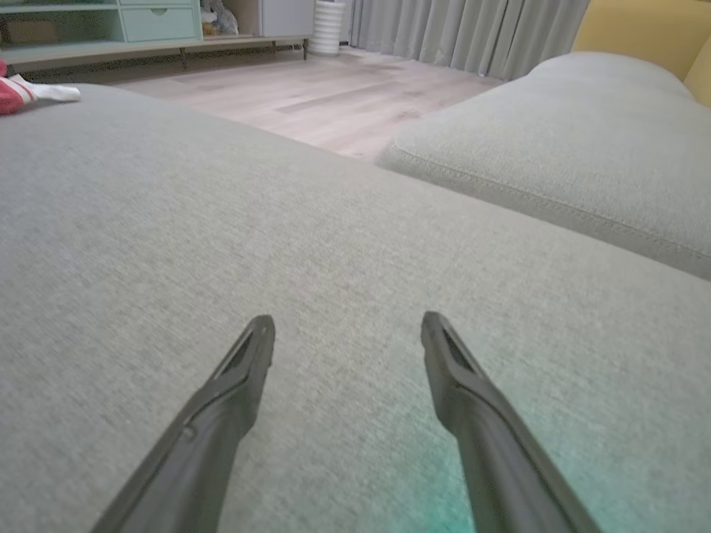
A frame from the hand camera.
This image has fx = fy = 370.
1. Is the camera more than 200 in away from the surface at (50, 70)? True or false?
false
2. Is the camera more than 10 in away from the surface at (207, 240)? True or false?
false
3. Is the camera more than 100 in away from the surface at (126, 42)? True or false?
false
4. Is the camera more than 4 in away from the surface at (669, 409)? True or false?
true
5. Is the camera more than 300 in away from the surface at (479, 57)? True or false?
false
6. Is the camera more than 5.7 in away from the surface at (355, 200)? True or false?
true
